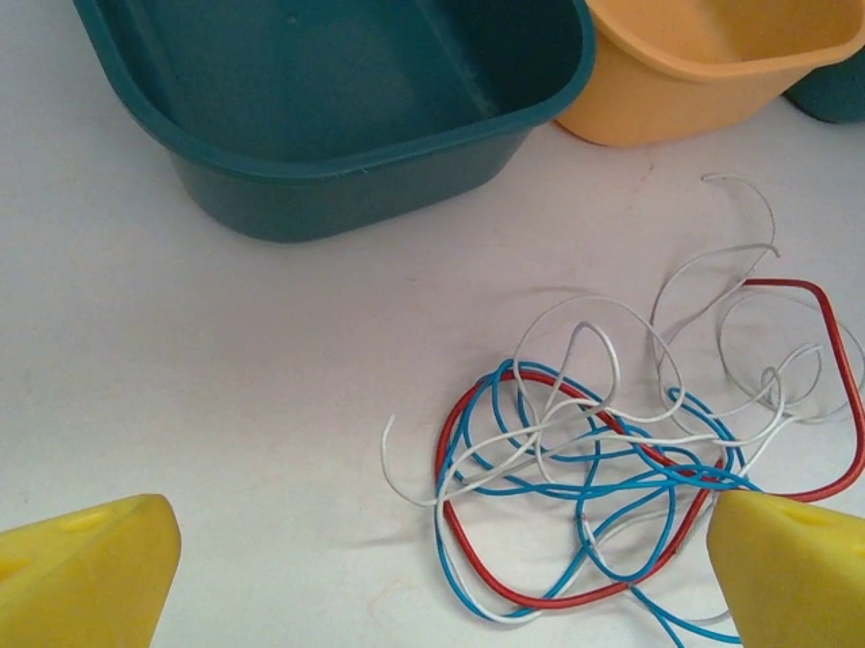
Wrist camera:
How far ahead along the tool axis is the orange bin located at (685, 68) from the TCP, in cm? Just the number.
15.2

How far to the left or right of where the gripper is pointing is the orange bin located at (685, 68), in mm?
right: 92

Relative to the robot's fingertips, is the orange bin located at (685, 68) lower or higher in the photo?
Higher.

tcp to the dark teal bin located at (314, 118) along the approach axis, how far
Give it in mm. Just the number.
171

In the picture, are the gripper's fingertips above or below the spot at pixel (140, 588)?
Above.

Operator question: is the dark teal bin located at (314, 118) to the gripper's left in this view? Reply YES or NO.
YES.

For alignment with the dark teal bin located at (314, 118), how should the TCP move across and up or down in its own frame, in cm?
left: 5.3; up: 5.3

